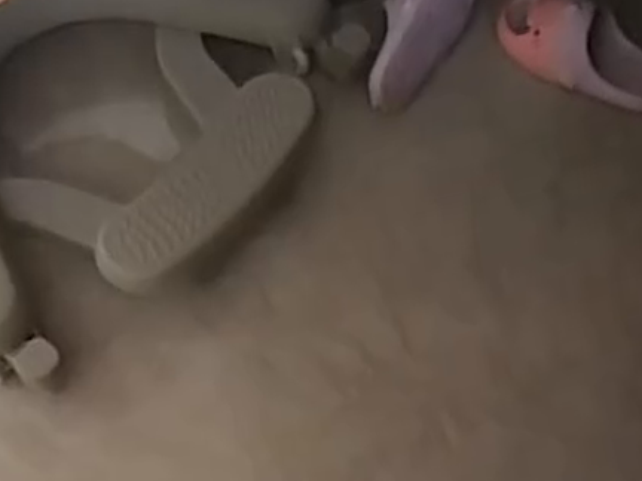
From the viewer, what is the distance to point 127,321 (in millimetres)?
1051

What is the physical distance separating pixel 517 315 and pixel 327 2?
0.428m

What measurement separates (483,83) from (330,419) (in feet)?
1.540

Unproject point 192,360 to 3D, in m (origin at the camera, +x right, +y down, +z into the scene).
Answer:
(-0.132, 0.123, 1.045)

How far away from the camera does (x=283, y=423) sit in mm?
1034

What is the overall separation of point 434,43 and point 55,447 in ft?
2.083

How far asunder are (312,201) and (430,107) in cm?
20.3

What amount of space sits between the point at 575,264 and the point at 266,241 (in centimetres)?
35.1

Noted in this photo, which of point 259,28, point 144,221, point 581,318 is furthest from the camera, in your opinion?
point 259,28

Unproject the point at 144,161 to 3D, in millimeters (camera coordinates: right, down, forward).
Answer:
(-212, -96, 1242)

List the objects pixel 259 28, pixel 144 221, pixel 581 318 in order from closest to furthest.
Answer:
pixel 144 221 < pixel 581 318 < pixel 259 28

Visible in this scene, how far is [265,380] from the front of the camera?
3.430 feet

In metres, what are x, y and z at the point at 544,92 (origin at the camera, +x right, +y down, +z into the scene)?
(0.271, -0.179, 1.245)

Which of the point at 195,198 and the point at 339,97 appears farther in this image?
the point at 339,97

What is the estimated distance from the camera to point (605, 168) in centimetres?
120.3

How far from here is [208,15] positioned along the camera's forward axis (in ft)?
4.031

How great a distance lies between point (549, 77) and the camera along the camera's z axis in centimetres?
124.4

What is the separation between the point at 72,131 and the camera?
124.0 cm

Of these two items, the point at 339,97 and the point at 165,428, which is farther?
the point at 339,97

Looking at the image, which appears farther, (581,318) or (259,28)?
(259,28)

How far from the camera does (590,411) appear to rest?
1.080 metres

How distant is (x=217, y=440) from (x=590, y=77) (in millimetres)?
618

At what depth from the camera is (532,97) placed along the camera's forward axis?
1.245m
